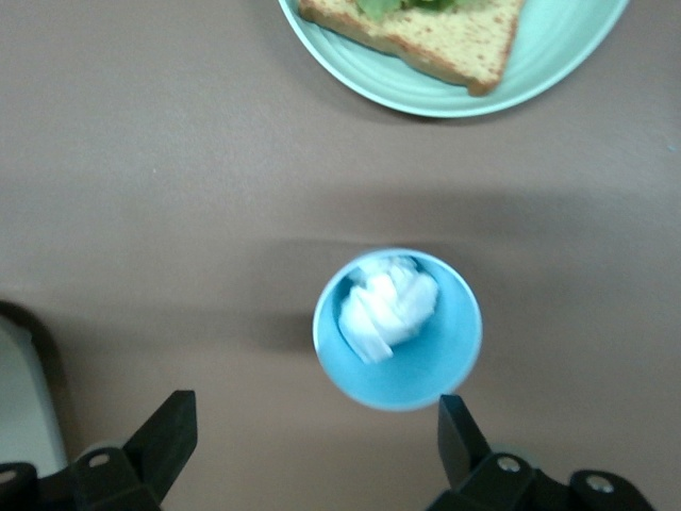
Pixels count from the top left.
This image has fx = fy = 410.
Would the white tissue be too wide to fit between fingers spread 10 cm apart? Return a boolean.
False
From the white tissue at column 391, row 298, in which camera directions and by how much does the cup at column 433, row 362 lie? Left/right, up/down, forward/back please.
Right 2.2 cm, down 3.4 cm and back 0.6 cm.
